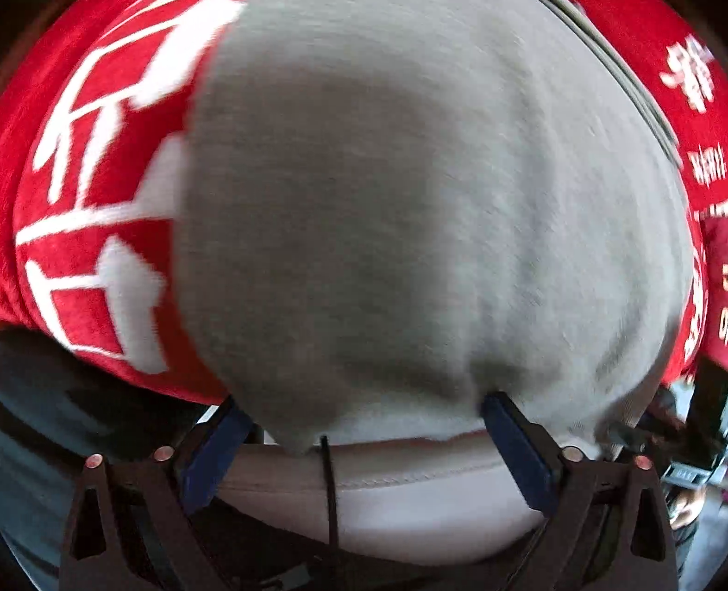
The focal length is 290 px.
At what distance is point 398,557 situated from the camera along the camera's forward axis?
0.125 meters

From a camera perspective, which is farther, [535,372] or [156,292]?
[535,372]

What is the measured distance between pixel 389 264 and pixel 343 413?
61 millimetres

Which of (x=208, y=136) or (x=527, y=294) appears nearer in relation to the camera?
(x=208, y=136)

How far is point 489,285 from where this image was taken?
0.327 ft

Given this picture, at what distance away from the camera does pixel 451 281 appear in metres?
0.097

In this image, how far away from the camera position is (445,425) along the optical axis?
0.379 feet

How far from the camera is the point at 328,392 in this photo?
0.340 feet

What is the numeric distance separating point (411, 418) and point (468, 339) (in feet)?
0.133

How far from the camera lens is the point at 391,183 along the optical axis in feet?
0.281

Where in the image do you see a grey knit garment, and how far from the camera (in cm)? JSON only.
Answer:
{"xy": [412, 204], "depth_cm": 8.8}

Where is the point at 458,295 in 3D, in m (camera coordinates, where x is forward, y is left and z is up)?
(0.098, -0.034, 0.000)

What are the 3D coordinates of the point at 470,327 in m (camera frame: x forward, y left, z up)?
(0.104, -0.041, -0.012)

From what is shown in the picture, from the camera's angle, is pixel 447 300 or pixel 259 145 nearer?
pixel 259 145

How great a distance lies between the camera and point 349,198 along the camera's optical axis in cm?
8.5

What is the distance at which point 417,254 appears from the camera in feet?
0.304

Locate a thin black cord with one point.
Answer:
(329, 486)

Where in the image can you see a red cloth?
(97,204)

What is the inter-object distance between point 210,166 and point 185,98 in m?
0.030

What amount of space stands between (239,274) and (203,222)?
0.86 inches
